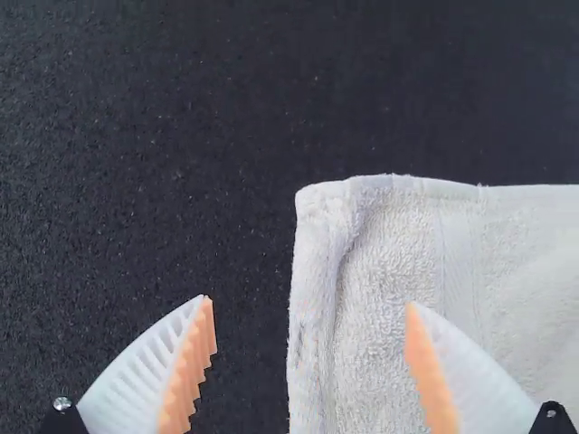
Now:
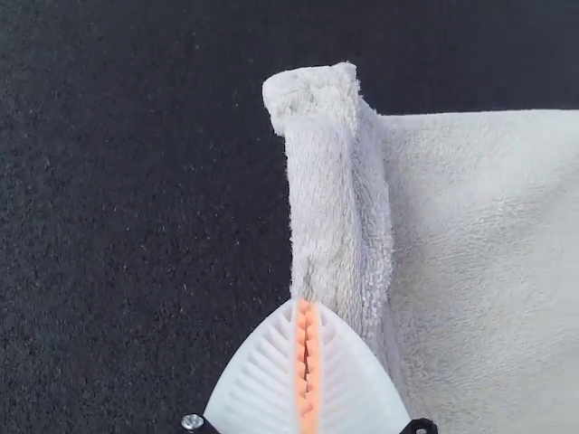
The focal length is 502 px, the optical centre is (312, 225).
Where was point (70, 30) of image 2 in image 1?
[200, 38]
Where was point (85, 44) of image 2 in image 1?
[219, 57]
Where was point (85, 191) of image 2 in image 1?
[220, 210]
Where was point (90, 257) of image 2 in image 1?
[221, 277]
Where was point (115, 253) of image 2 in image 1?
[249, 277]
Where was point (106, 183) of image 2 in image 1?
[243, 205]
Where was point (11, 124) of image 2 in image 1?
[133, 125]
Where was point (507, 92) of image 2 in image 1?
out of view
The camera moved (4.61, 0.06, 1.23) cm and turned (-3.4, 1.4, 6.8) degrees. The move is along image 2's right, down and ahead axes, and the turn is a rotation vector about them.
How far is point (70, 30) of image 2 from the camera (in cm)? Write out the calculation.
Same point in image 1: (200, 38)
Lens distortion: too large to triangulate
Estimated depth ≈ 18.7 cm
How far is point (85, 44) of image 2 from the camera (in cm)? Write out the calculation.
Same point in image 1: (219, 57)
Lens distortion: too large to triangulate
Estimated depth ≈ 18.6 cm
